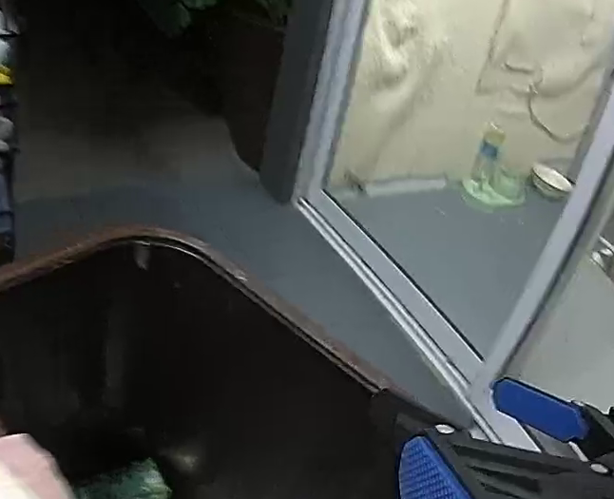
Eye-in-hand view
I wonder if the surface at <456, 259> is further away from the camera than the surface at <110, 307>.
yes
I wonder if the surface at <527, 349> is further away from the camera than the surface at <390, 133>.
no
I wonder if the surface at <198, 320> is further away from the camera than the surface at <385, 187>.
no
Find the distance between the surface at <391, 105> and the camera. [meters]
1.71 metres
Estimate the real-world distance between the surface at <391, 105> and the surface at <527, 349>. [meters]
0.86 metres
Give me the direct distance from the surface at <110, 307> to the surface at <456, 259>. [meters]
1.40 metres
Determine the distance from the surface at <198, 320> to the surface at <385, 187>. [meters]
1.53 metres
